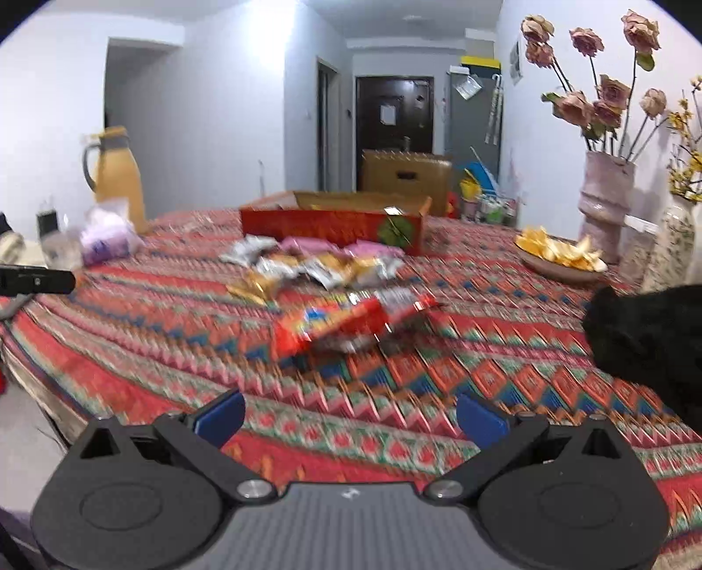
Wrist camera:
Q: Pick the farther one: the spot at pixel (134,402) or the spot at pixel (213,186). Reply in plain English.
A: The spot at pixel (213,186), I'd say.
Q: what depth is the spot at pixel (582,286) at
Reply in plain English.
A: The spot at pixel (582,286) sits about 41.9 centimetres away.
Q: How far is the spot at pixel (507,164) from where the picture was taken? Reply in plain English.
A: 227.9 centimetres or so.
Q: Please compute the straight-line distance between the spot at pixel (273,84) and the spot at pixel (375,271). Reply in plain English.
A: Looks like 301.8 centimetres.
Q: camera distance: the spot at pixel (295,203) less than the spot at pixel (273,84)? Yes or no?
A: Yes.
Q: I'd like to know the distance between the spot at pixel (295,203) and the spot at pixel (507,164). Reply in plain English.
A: They're about 232.4 centimetres apart.
